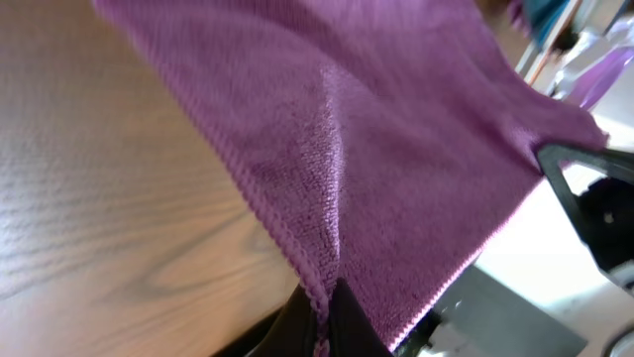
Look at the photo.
Is the spot at [499, 36] in excess of 50 inches from the lens? Answer yes or no.
no
Please compare the spot at [168, 110] and the spot at [534, 334] and say which is nearer to the camera.
the spot at [168, 110]
please estimate depth for the spot at [474, 324]
approx. 111.6 inches
delta depth the spot at [511, 342] vs the spot at [139, 69]?
approx. 102.1 inches
Tell me how far it is between the spot at [168, 110] and the spot at [581, 66].
approx. 55.2 inches
What's the z-distance of the spot at [581, 66] from the camera?
approx. 43.2 inches
Using depth, how far is the spot at [499, 36] from the spot at [139, 69]?
approx. 23.4 inches
